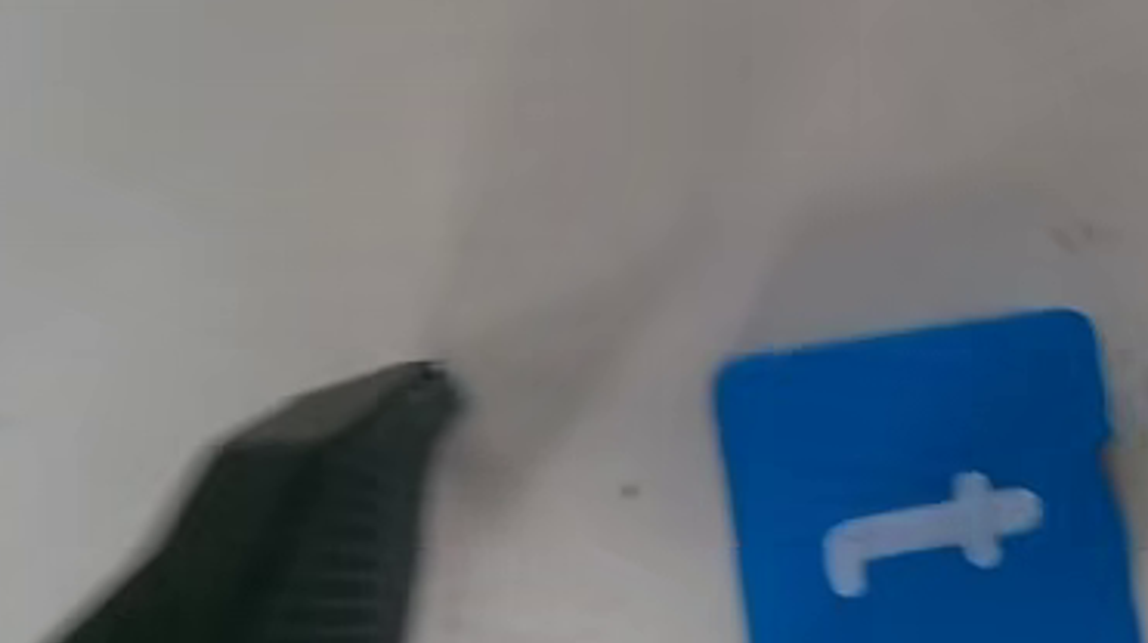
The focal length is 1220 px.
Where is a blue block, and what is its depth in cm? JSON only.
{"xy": [936, 554], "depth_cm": 9.4}
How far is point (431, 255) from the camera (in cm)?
10.2
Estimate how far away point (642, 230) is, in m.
0.10
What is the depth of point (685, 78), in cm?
10.3
